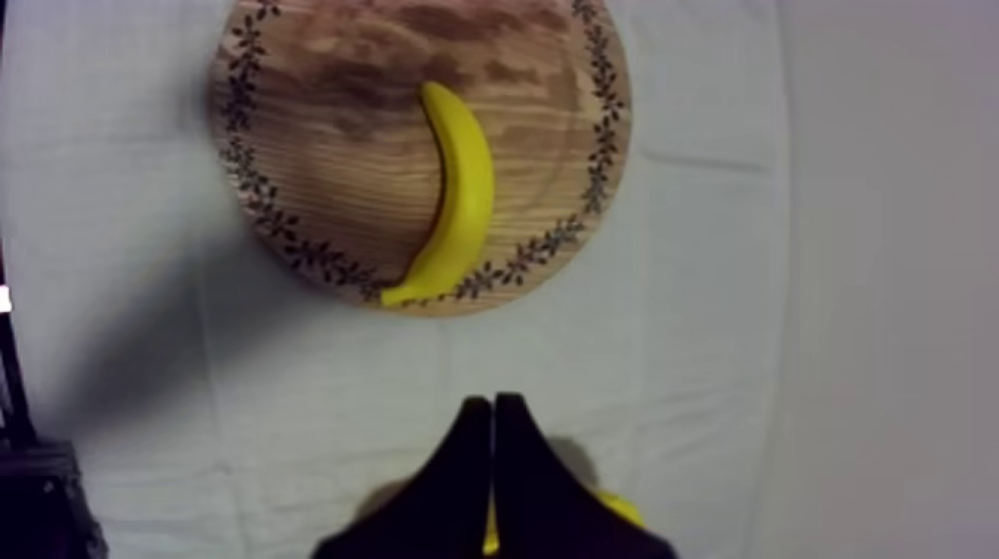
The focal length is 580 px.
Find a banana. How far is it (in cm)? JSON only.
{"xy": [445, 260], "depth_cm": 36.3}
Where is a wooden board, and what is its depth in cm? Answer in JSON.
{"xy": [324, 61], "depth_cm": 34.1}
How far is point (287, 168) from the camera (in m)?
0.34
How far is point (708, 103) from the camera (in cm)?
47.4
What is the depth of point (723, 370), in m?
0.53
